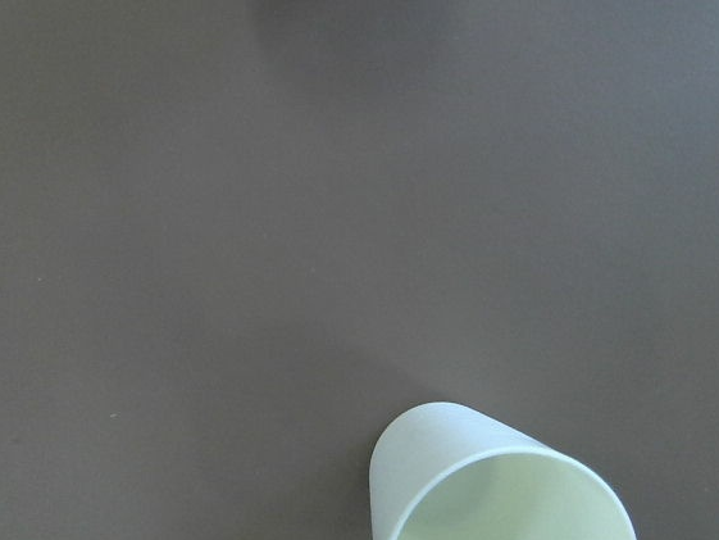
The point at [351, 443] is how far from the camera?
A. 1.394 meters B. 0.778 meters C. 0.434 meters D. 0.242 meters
D. 0.242 meters
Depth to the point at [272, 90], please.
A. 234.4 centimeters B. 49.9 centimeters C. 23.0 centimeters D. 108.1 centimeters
C. 23.0 centimeters
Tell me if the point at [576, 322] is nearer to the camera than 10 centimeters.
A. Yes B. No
B. No
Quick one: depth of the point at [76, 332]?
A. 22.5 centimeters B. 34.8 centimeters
A. 22.5 centimeters
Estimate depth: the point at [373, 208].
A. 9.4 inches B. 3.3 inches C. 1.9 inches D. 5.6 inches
A. 9.4 inches
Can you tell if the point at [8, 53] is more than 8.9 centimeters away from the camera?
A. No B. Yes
B. Yes
